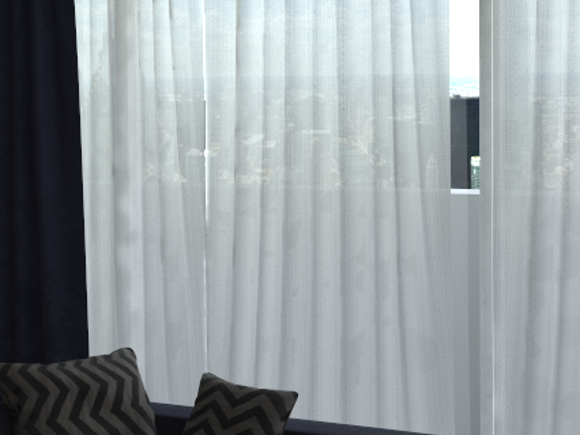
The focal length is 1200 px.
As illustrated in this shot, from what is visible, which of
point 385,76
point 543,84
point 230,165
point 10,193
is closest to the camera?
point 543,84

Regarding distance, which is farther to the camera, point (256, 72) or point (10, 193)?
point (10, 193)

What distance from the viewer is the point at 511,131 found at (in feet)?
15.0

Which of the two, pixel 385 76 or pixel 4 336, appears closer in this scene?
pixel 385 76

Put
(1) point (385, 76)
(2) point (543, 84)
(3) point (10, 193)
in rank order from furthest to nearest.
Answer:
(3) point (10, 193) → (1) point (385, 76) → (2) point (543, 84)

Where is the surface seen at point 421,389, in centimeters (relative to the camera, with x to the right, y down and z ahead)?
(53, 69, 490)

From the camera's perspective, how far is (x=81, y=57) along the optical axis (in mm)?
5447

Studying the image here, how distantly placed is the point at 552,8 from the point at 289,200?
1.34 m

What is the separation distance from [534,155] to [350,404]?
1.30 metres

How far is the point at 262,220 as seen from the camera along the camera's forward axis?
5108 millimetres

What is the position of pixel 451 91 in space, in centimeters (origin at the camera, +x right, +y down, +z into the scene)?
(65, -51, 483)

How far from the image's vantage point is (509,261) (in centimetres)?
464

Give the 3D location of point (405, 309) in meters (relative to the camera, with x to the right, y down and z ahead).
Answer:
(0.46, 0.37, 4.85)

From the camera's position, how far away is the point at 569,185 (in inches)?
177

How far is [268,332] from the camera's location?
5.18 metres

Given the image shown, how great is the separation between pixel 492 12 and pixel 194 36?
1300mm

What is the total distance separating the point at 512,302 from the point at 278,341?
105 centimetres

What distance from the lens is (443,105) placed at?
473 centimetres

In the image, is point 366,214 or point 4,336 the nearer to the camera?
point 366,214

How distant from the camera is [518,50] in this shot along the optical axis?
4.54m

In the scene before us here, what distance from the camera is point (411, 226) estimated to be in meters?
4.85

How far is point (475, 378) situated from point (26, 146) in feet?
7.52

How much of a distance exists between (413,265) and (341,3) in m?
1.10
